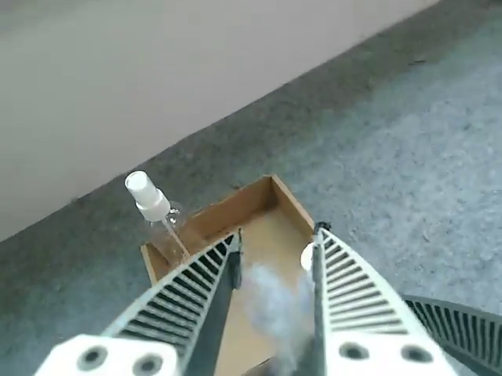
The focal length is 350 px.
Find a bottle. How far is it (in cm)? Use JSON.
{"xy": [175, 240], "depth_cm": 30.9}
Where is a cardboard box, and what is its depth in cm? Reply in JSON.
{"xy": [278, 226], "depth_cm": 37.4}
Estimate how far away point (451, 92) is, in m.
0.443
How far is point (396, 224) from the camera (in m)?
0.349
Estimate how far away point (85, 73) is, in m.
0.377
